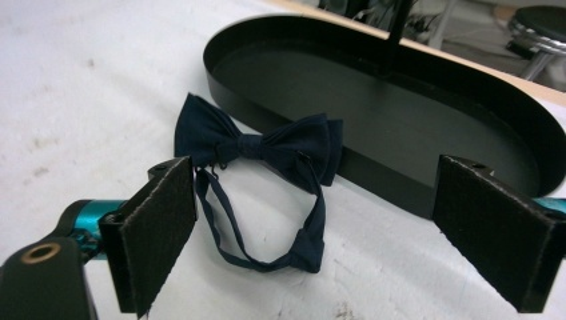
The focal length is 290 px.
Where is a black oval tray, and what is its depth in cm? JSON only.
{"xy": [401, 100], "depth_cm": 27.1}
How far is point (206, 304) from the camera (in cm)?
15.1
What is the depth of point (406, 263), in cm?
16.9
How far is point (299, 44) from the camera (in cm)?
32.8
